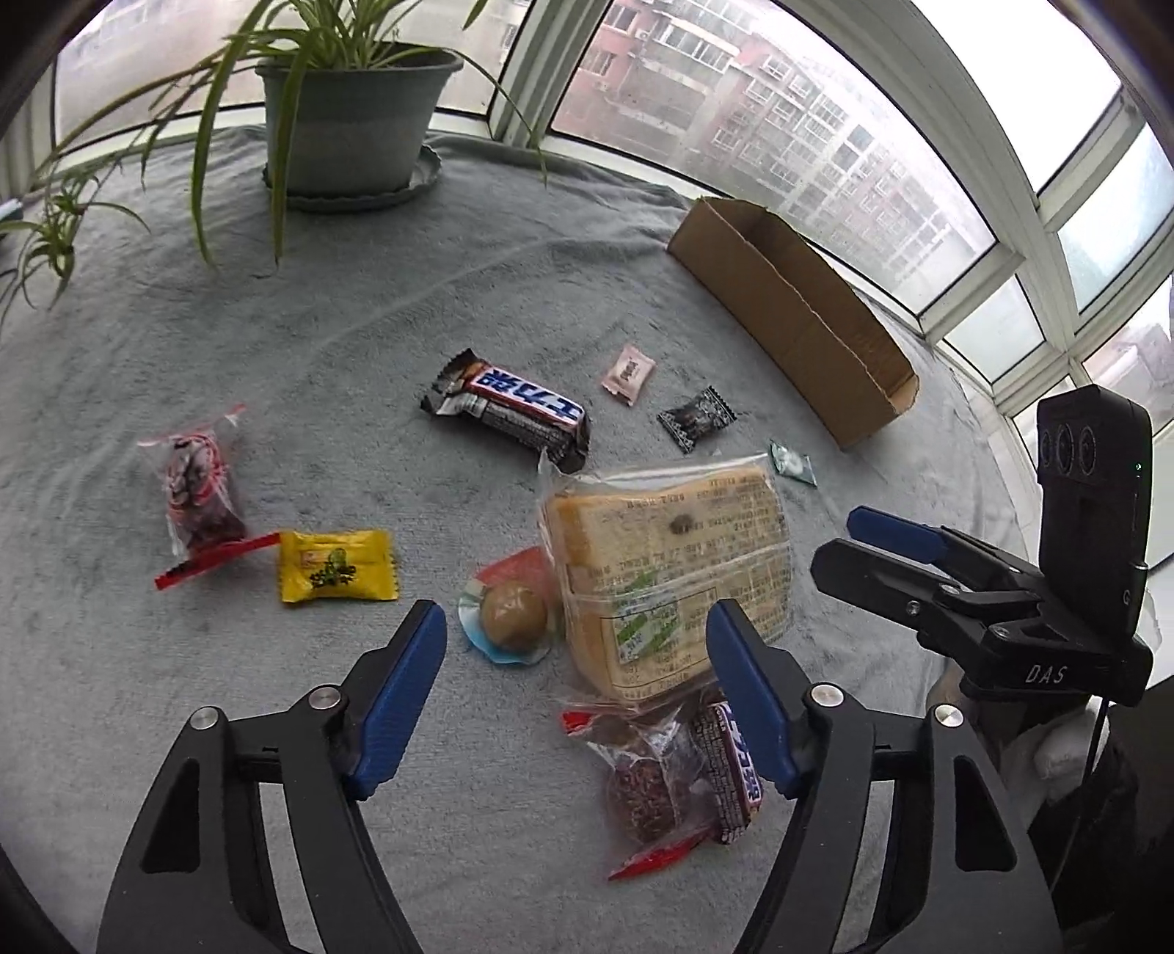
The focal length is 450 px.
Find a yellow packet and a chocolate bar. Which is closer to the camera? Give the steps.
Yellow packet: pixel (315, 564), depth ≈ 14.3 cm
Chocolate bar: pixel (540, 419), depth ≈ 19.9 cm
Comparison: 14.3 < 19.9
Answer: yellow packet
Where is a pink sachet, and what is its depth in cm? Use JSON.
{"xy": [625, 379], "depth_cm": 25.6}
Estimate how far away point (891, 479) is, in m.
0.353
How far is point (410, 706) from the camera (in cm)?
8.2
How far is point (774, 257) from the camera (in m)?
0.432
